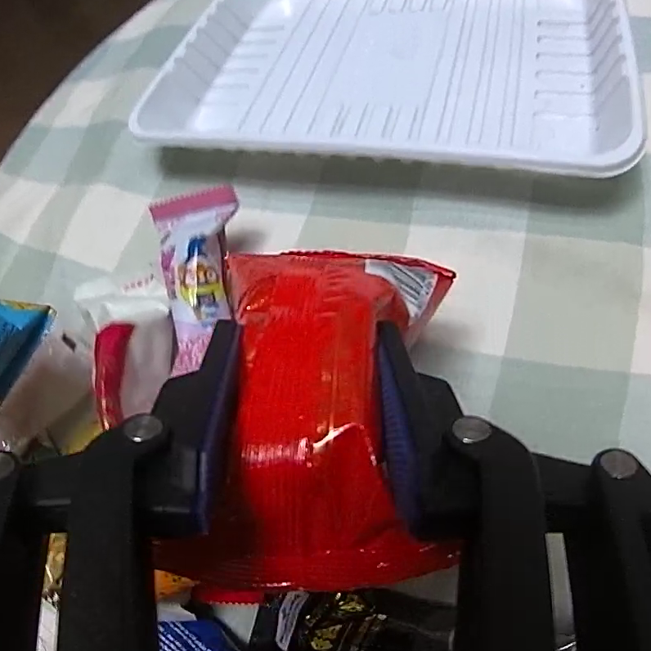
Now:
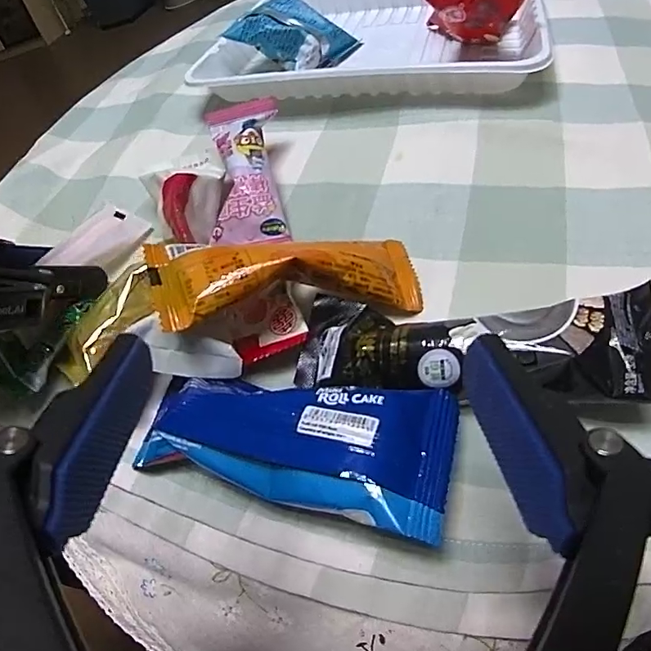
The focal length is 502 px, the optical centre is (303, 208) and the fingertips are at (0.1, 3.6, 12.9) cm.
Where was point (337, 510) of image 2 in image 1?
out of view
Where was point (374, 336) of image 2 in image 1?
[333, 630]
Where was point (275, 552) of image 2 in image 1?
out of view
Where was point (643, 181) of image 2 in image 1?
out of view
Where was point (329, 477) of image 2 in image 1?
out of view
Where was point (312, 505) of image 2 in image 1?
out of view
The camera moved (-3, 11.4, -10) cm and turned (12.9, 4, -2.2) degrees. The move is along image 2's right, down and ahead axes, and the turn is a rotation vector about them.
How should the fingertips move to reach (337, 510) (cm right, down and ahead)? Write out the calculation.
In image 1: out of view, so can't triangulate
Depth ≈ 13.4 cm
Right of the camera ≈ 1.0 cm
Down from the camera ≈ 9.3 cm
From the fingertips = (right, down, depth) − fingertips = (1.0, 9.3, 13.4) − (0.1, 3.6, 12.9) = (0.9, 5.7, 0.5) cm
Between the fingers? no
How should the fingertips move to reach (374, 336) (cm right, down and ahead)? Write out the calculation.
In image 1: (333, 630)
Lens distortion: too large to triangulate
Depth ≈ 18.5 cm
Right of the camera = (x − centre x) × depth ÷ focal length = (374 − 303) × 18.5 ÷ 502 = 2.6 cm
Down from the camera = (y − centre y) × depth ÷ focal length = (336 − 208) × 18.5 ÷ 502 = 4.7 cm
From the fingertips = (right, down, depth) − fingertips = (2.6, 4.7, 18.5) − (0.1, 3.6, 12.9) = (2.5, 1.1, 5.6) cm
Between the fingers? no
